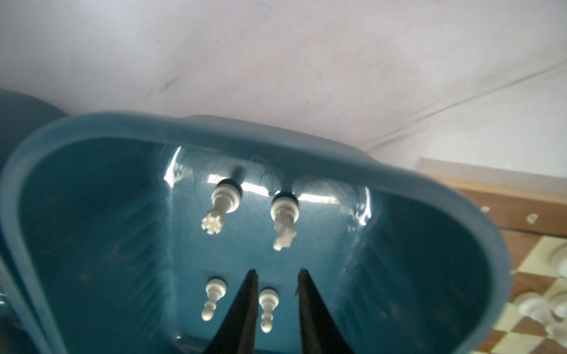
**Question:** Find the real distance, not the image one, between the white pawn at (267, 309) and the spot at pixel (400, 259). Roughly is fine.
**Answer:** Approximately 0.10 m

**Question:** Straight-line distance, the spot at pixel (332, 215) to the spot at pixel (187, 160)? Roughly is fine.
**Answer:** Approximately 0.10 m

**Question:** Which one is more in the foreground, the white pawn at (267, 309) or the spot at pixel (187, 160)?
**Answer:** The spot at pixel (187, 160)

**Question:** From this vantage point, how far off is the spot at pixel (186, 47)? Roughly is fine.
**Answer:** Approximately 0.10 m

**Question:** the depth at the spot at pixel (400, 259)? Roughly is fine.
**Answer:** Approximately 0.10 m

